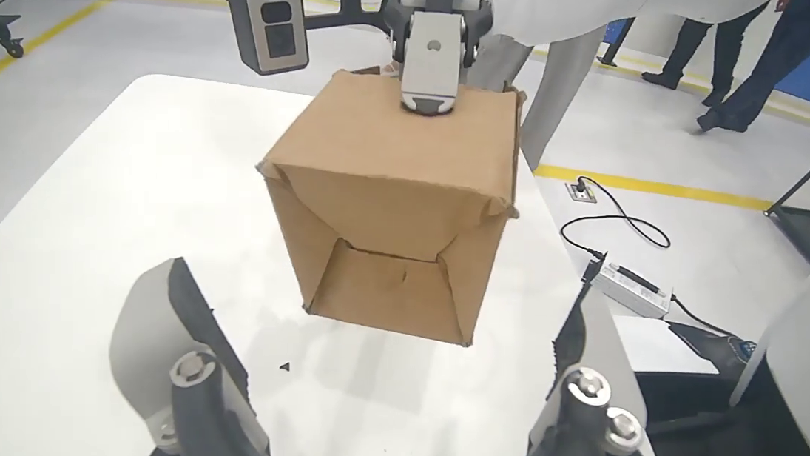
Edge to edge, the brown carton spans 7.9 cm.
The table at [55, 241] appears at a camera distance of 30.6 cm.
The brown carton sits 12.7 cm from the camera.
